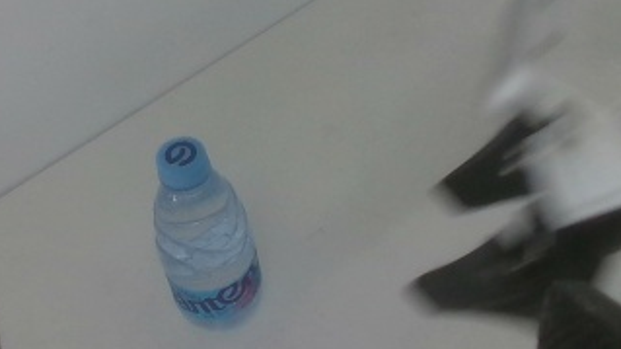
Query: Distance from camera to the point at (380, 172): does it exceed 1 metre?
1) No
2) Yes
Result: 1
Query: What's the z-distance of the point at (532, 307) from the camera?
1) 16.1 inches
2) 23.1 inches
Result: 1
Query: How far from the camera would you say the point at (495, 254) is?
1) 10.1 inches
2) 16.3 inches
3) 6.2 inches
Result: 2
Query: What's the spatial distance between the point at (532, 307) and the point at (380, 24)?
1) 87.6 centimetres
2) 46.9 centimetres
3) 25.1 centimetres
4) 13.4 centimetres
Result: 2
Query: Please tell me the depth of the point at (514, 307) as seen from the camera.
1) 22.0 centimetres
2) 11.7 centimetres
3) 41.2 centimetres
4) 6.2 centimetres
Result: 3
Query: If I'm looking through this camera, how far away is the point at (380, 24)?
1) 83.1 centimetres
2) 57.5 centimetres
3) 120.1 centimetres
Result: 1
